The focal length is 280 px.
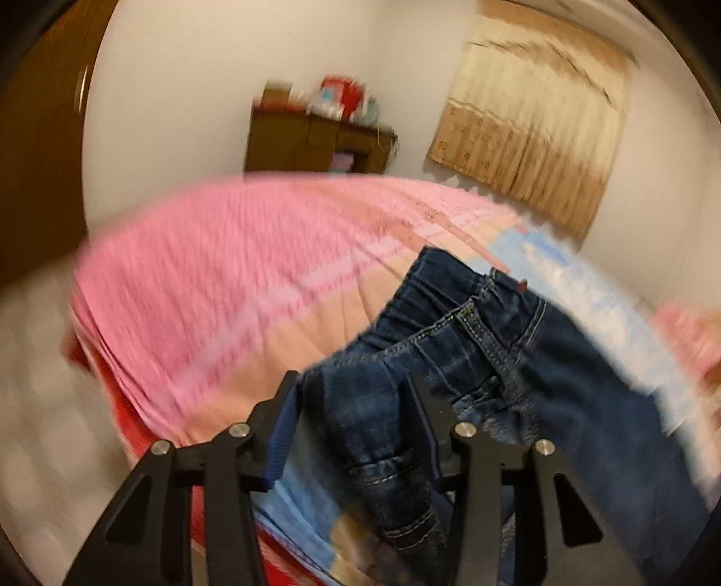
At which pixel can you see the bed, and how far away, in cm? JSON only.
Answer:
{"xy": [234, 279], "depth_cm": 16.8}

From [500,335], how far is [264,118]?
196.5 centimetres

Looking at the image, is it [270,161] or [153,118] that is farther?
[270,161]

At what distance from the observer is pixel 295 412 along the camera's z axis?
0.335 feet

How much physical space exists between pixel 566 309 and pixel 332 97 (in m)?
2.241

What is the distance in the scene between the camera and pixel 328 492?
0.321ft

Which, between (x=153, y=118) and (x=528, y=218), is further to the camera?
(x=528, y=218)

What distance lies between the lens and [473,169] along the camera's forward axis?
1.859 metres

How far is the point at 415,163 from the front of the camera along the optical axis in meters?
2.166

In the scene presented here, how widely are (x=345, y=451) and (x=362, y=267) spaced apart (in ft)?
0.480

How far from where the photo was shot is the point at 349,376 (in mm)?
107

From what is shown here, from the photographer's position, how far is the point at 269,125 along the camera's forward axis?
146.6 cm

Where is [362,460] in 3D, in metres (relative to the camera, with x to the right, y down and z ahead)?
(0.004, 0.056, 0.091)

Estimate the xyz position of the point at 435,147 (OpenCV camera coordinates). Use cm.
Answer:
(69.7, -135.1, 195.3)

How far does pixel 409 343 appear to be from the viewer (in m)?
0.142

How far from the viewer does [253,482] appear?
0.199 feet

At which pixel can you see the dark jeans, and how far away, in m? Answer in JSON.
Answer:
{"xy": [531, 361], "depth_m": 0.145}

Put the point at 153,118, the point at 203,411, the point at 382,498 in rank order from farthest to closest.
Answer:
the point at 153,118, the point at 203,411, the point at 382,498

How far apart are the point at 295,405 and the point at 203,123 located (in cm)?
194.2
